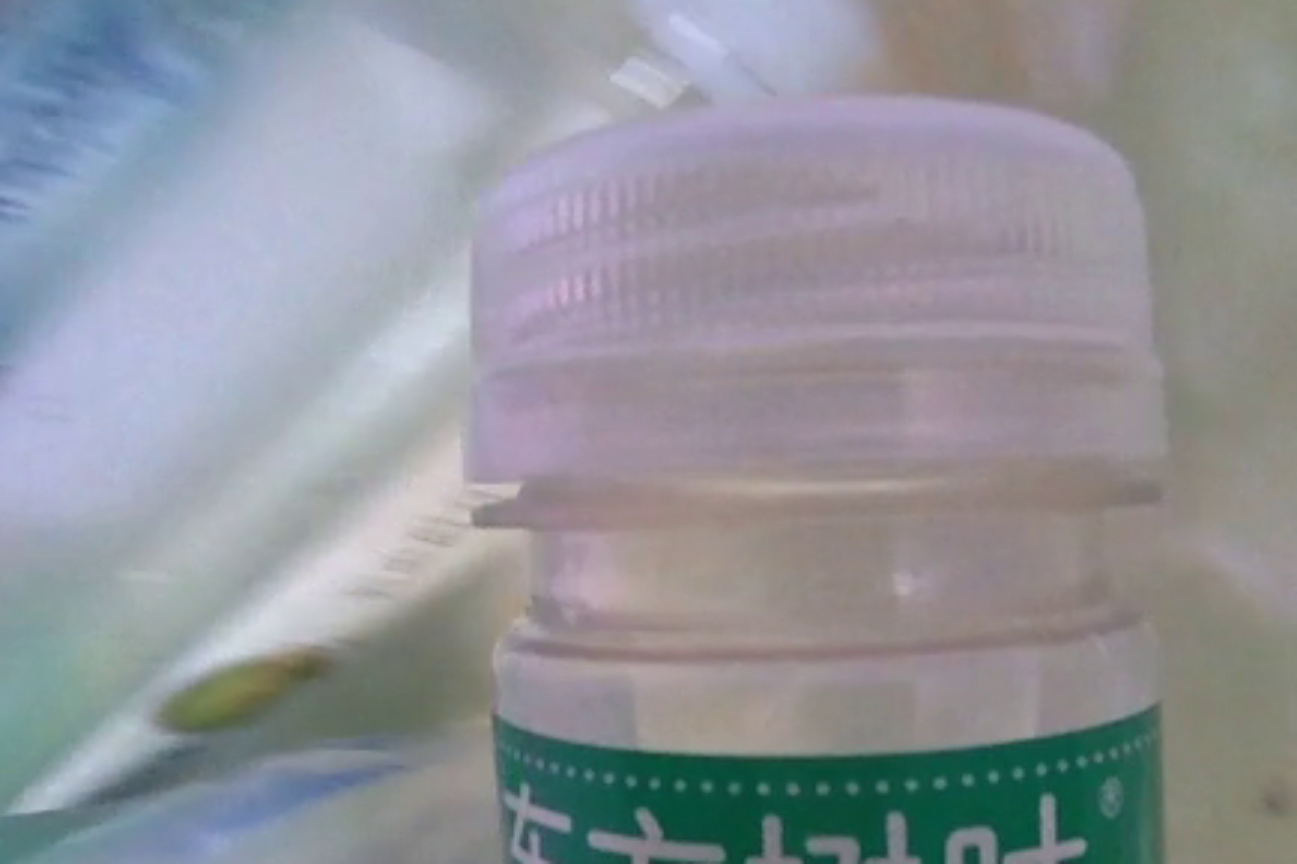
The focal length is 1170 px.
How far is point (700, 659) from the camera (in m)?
0.071
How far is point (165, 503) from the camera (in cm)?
15.0
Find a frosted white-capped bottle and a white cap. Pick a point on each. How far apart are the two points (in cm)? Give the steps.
Frosted white-capped bottle: at (820, 375), depth ≈ 7.1 cm
White cap: at (784, 285), depth ≈ 7.1 cm
Gap in the image plane ≈ 0.6 cm
Depth gap = 7.1 - 7.1 = 0.0 cm
Total distance = sqrt(gap in the image plane^2 + depth gap^2) = sqrt(0.6^2 + 0.0^2) = 0.6 cm
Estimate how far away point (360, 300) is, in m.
0.132
